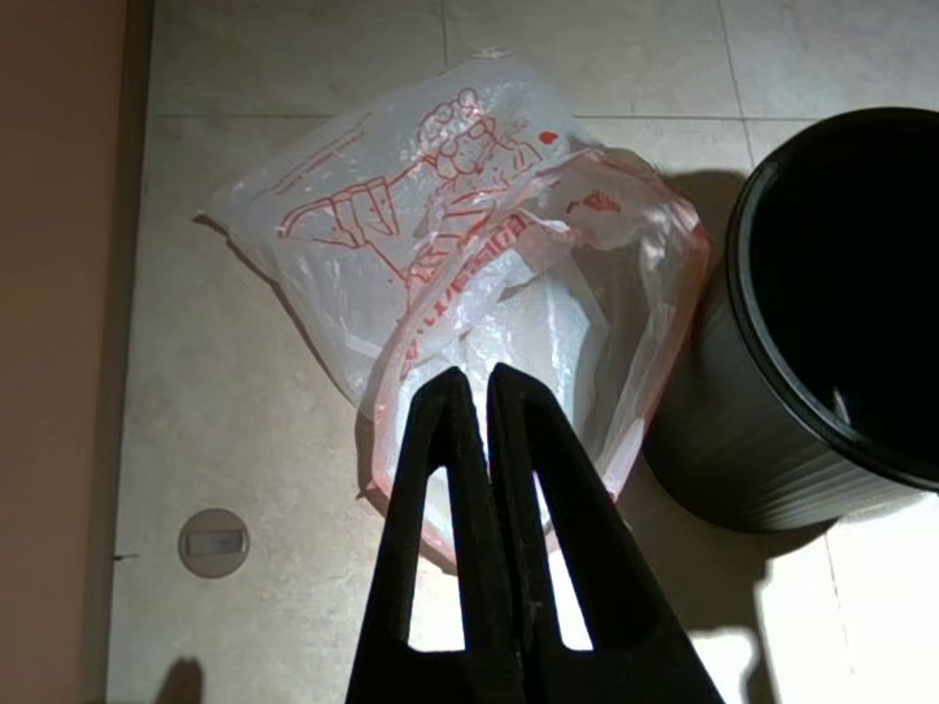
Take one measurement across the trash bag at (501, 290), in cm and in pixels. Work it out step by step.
Real span: about 32.9 cm
Edge pixels: (338, 385), (672, 191)
Span in the image = sqrt((672 - 338)^2 + (385 - 191)^2) = 386 px
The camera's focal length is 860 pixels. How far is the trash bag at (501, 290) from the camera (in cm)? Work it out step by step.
Depth = focal length * real span / span in the image = 860 * 32.9 / 386 = 73.3 cm
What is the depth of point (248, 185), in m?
0.84
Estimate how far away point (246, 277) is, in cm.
85.5
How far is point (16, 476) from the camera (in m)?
0.55
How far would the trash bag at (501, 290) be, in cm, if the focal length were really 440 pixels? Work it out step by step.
Depth = focal length * real span / span in the image = 440 * 32.9 / 386 = 37.5 cm
